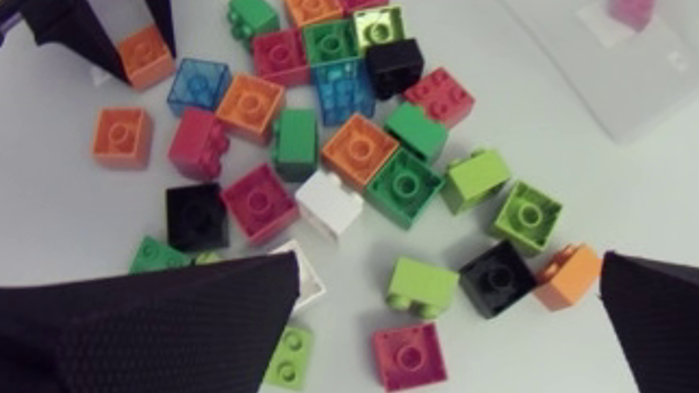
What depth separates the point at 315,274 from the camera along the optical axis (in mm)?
250

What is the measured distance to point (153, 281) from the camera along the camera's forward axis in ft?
0.247

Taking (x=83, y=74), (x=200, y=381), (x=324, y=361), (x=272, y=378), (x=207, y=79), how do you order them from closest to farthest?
(x=200, y=381)
(x=272, y=378)
(x=324, y=361)
(x=207, y=79)
(x=83, y=74)

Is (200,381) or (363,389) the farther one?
(363,389)

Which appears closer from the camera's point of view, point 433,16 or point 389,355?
point 389,355

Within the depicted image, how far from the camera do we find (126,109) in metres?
0.279

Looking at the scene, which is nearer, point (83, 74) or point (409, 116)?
point (409, 116)

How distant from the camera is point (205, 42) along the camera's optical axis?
32.1 centimetres

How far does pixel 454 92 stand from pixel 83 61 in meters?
0.266

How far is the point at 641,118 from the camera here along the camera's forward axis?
0.259 meters

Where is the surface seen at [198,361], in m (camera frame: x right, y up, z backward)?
(-0.026, -0.027, -0.076)

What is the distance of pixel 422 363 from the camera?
0.235 meters

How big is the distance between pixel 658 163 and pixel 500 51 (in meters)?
0.140

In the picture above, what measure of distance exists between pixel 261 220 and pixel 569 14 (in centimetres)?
22.2

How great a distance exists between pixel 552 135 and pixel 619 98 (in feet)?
0.169

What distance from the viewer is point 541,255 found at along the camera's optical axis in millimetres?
274

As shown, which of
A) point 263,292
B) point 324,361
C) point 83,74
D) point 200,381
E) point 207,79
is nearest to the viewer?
point 200,381

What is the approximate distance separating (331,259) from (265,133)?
8.1 cm

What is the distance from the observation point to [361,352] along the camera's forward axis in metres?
0.259

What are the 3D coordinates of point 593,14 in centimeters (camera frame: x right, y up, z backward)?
(14.0, 10.6, -24.8)

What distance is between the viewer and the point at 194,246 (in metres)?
0.257

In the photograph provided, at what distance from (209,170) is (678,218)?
0.985ft

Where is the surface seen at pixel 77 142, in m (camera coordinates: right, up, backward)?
(-0.187, 0.030, -0.297)
